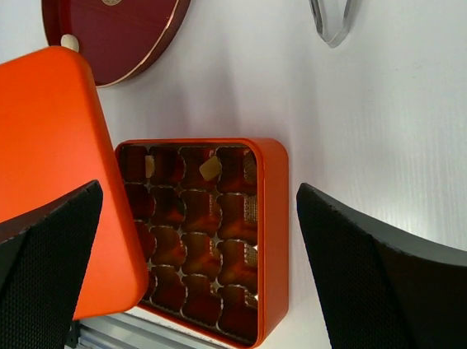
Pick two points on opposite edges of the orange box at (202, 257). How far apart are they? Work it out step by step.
Physical size ≈ 18.0 cm
Edge pixels: (202, 139), (202, 332)
Apparent size = 332 − 139 = 193 px
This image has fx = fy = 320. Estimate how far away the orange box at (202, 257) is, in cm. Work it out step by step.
Depth = focal length × physical size / apparent size = 320 × 18.0 / 193 = 29.8 cm
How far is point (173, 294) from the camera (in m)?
0.345
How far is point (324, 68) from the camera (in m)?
0.278
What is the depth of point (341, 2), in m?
0.269
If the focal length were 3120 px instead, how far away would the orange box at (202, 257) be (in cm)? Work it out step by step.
Depth = focal length × physical size / apparent size = 3120 × 18.0 / 193 = 291.0 cm
